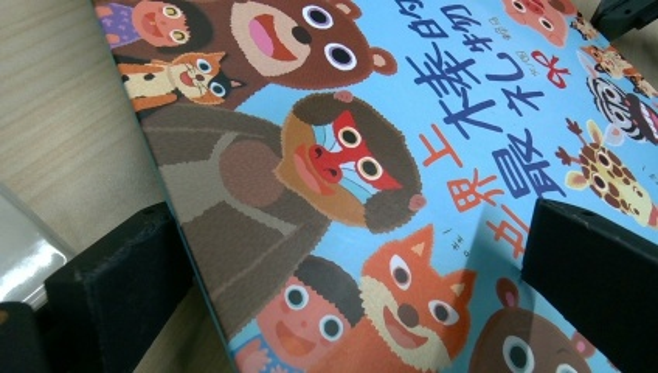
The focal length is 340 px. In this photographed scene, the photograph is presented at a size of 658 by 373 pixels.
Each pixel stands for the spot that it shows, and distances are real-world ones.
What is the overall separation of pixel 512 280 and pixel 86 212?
0.12 m

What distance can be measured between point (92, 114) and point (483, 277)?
0.13 meters

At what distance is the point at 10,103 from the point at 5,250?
0.05 metres

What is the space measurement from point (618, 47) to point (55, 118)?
0.37 metres

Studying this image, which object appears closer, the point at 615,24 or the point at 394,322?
the point at 394,322

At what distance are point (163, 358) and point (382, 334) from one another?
0.200 ft

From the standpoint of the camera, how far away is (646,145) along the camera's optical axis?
16.1 cm

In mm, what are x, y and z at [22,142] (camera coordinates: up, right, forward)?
(14, -95, 103)

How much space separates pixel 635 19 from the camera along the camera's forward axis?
7.90 inches

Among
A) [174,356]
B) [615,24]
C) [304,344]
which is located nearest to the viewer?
[304,344]

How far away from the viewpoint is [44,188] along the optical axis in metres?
0.10

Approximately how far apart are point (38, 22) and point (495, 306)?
0.585ft

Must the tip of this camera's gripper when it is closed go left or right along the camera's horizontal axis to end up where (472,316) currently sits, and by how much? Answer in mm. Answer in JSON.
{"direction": "right", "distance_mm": 26}

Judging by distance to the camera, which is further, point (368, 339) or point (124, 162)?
point (124, 162)

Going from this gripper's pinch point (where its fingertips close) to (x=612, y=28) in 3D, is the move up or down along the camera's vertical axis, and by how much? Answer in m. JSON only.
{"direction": "up", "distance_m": 0.103}

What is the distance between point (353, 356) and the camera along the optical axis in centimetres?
7.0

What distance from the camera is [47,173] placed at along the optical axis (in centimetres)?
10.2

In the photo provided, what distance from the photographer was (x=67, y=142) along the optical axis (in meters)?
0.11

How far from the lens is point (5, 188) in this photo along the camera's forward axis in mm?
95

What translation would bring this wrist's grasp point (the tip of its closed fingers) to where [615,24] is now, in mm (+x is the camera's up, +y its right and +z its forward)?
(105, 162, 88)

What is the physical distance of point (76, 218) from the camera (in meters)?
0.10

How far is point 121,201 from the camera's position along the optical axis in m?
0.10

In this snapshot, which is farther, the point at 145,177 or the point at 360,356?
the point at 145,177

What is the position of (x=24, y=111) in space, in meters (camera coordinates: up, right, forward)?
(0.024, -0.098, 0.107)

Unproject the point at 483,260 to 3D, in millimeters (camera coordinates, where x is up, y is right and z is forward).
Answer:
(-20, 42, 92)

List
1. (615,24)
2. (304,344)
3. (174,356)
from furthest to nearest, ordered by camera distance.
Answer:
(615,24), (174,356), (304,344)

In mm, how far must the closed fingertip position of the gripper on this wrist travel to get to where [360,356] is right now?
51
